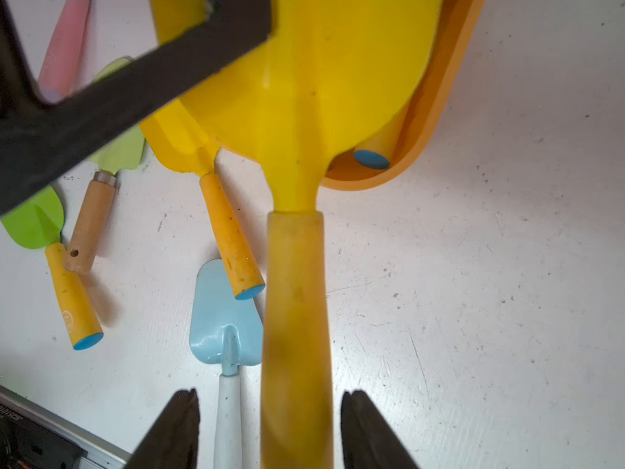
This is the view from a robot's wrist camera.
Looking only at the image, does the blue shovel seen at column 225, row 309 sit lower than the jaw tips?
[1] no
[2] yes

1

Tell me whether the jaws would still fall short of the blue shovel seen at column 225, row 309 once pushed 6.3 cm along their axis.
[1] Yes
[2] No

1

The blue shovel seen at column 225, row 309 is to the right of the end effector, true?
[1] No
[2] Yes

1

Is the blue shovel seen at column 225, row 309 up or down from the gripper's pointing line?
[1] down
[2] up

1

